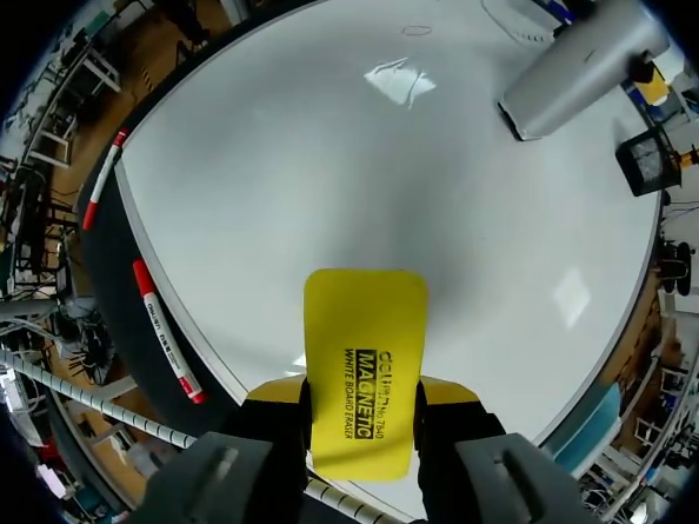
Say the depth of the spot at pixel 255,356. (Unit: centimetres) 16.9
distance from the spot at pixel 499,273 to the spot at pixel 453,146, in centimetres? 10.8
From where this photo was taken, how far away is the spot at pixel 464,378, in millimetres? 161
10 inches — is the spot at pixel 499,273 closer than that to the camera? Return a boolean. true
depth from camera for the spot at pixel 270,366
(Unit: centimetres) 16.8
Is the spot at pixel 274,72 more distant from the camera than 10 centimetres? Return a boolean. true
